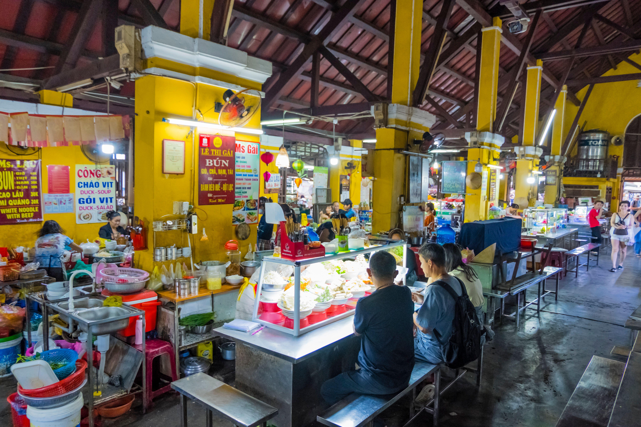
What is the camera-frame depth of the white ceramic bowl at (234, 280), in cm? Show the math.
Opposite edges: (225, 281), (243, 278)
True span parallel to the image plane ≈ 23.0 cm
Span in the image = sqrt((243 - 225)^2 + (281 - 278)^2) = 18 px
Focal length ≈ 380 px
Distance from the camera = focal length * true span / span in the image = 380 * 23.0 / 18 = 485.6 cm
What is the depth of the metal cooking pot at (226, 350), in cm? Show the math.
Opposite edges: (229, 341), (228, 360)
True span parallel to the image plane ≈ 24.3 cm
Span in the image = sqrt((229 - 228)^2 + (360 - 341)^2) = 19 px
Distance from the camera = focal length * true span / span in the image = 380 * 24.3 / 19 = 486.0 cm
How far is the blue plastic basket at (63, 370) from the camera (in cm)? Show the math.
Opposite edges: (40, 357), (78, 357)
True span parallel to the image plane ≈ 35.3 cm
Span in the image = 78 - 40 = 38 px
Distance from the camera = focal length * true span / span in the image = 380 * 35.3 / 38 = 353.0 cm
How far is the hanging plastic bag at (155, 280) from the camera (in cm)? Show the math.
Opposite edges: (157, 265), (146, 288)
True span parallel to the image plane ≈ 29.6 cm
Span in the image = sqrt((157 - 146)^2 + (288 - 265)^2) = 25 px
Distance from the camera = focal length * true span / span in the image = 380 * 29.6 / 25 = 449.9 cm
